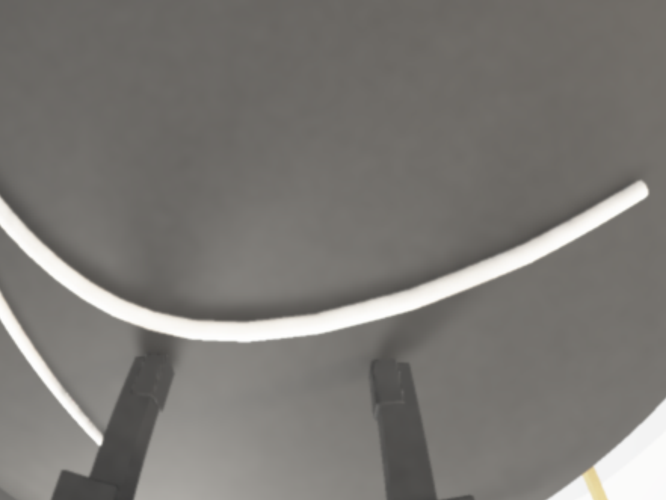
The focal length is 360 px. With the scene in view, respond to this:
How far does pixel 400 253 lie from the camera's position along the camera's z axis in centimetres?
11.2

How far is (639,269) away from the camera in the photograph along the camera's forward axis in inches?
5.04

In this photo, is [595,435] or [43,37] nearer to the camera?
[43,37]

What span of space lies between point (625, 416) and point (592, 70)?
0.329m

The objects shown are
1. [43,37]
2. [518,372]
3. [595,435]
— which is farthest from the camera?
[595,435]

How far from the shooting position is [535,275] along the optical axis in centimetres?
12.2

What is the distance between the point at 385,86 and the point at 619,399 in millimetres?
298

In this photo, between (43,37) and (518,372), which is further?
(518,372)

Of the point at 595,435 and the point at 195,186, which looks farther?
the point at 595,435

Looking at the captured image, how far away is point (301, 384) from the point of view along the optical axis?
0.145 metres

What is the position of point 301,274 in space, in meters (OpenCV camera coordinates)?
(-0.010, 0.008, 0.113)

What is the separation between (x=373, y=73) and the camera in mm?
81

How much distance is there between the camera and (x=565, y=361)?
0.159 m

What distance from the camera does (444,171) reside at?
9.7 centimetres

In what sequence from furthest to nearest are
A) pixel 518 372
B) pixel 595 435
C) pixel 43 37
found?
pixel 595 435 > pixel 518 372 > pixel 43 37

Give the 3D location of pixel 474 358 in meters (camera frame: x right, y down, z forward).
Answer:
(0.063, 0.048, 0.146)

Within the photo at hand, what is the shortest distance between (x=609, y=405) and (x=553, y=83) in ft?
0.866

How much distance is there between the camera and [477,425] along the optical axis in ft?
0.604

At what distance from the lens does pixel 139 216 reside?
98mm

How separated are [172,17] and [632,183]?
16.0 cm

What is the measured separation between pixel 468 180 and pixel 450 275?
0.033 metres

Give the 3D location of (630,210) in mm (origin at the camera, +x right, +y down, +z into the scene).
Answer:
(119, -15, 109)

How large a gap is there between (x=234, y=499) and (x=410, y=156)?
0.283 metres
